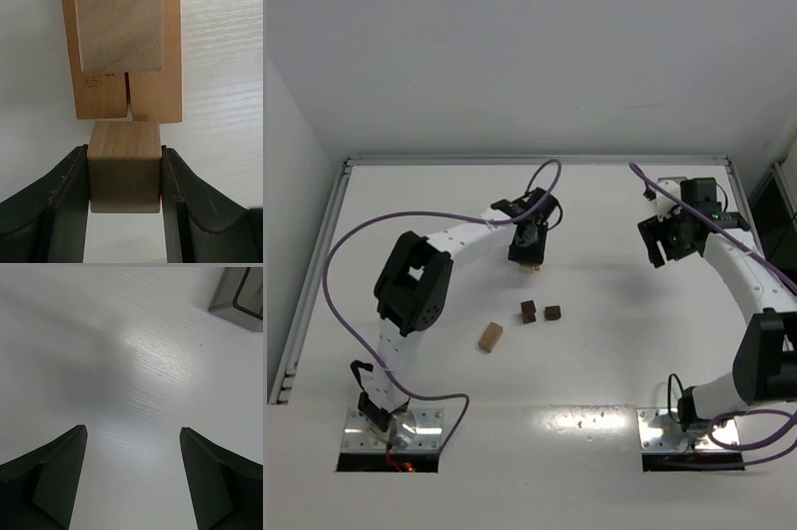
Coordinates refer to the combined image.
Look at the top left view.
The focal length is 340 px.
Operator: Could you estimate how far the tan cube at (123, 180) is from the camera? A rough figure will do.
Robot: 14 cm
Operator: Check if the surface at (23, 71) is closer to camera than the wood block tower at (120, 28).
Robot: Nope
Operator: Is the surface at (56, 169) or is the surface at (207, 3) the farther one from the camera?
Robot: The surface at (207, 3)
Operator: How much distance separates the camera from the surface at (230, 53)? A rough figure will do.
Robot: 16 cm
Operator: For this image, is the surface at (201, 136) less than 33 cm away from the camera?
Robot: Yep
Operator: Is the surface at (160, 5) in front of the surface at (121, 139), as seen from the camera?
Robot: Yep
